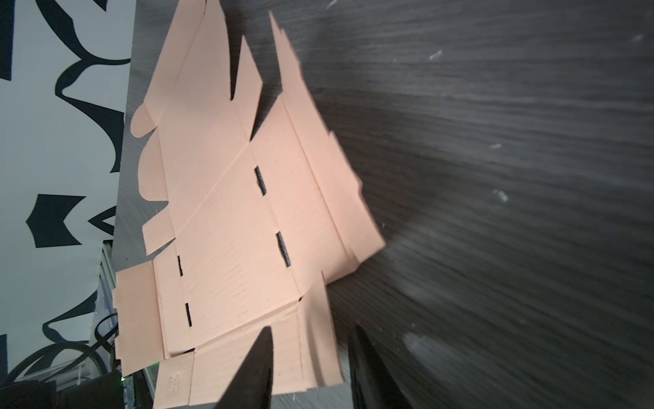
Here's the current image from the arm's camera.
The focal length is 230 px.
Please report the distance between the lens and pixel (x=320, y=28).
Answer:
The depth is 12.1 cm.
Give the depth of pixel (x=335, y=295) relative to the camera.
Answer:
11.2 cm from the camera.
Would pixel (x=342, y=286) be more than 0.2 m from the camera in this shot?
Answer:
nope
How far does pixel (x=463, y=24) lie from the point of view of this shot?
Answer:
Somewhere near 8.0 cm.
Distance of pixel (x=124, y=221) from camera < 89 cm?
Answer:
yep
